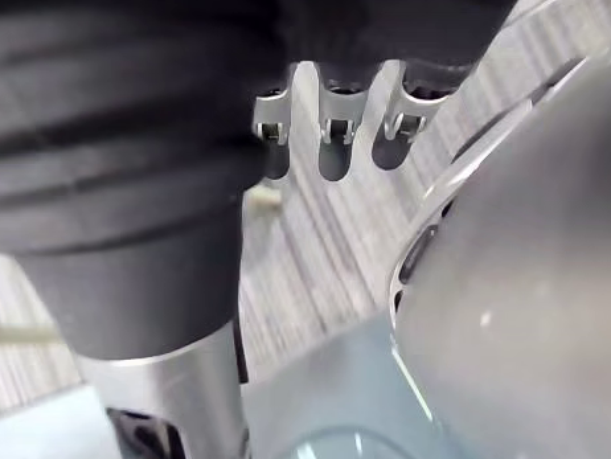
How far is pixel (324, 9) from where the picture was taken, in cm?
approximately 6.7 centimeters

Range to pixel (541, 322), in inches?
approximately 3.3 inches

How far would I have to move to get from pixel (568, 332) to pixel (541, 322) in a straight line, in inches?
approximately 0.2 inches

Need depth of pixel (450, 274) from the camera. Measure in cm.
approximately 11.0 centimeters

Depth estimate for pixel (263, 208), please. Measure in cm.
approximately 71.8 centimeters

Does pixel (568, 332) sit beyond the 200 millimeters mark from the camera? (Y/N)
N

